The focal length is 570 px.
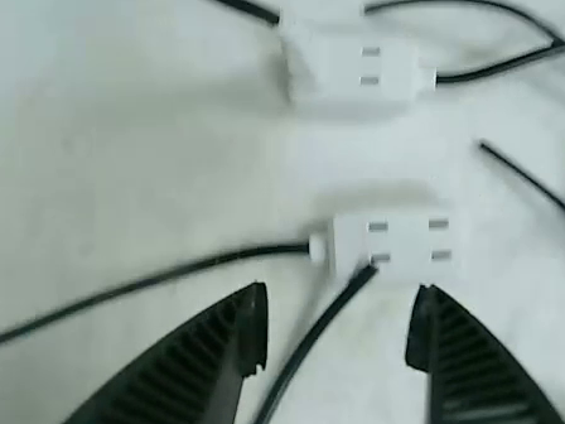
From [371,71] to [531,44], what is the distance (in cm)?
7.6

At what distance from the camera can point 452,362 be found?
3.85 inches

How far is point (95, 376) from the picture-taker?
0.720 feet

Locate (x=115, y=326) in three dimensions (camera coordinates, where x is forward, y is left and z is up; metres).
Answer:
(0.222, 0.064, -0.044)

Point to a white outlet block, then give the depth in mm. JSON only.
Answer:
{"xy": [392, 245], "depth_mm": 211}

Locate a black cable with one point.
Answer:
[298,359]

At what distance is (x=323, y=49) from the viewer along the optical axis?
21.2 cm

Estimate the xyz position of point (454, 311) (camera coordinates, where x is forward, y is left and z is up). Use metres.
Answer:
(0.114, -0.035, -0.020)

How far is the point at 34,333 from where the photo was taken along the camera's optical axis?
22.3 cm

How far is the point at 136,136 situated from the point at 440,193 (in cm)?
12.5

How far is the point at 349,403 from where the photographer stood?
21.4 centimetres

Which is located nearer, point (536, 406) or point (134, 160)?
point (536, 406)

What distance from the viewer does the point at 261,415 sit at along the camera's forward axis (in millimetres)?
213

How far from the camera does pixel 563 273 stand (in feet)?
0.717

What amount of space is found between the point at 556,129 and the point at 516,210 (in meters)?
0.038

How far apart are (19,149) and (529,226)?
206mm

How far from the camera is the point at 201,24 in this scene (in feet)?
0.794
